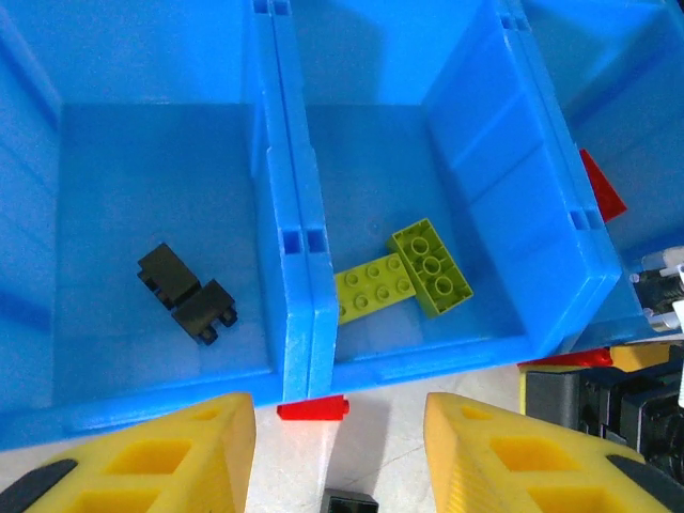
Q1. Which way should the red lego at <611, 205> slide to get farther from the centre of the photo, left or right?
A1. right

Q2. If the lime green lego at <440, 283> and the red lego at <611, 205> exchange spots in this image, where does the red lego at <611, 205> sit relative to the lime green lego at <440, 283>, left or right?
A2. left

